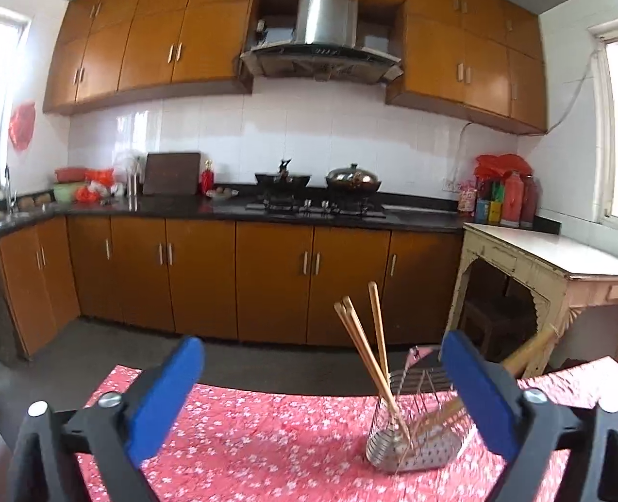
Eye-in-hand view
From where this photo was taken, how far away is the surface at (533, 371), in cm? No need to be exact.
74 centimetres
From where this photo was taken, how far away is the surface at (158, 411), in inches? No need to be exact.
3 inches
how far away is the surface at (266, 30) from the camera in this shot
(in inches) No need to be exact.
63 inches
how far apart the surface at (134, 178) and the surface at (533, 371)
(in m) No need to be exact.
2.40 metres
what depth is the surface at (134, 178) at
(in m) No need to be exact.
1.78 metres
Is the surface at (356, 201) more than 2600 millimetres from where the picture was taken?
no
